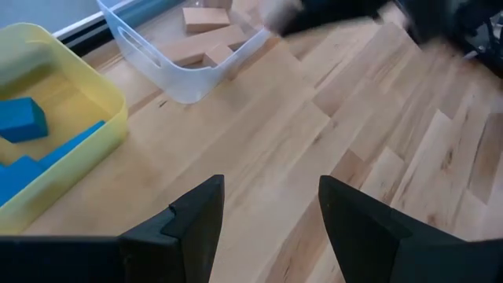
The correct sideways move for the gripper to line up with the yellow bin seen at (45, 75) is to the left.
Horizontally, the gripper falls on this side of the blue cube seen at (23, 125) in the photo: right
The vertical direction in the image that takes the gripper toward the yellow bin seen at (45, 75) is up.
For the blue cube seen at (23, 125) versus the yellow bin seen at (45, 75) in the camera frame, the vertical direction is down.
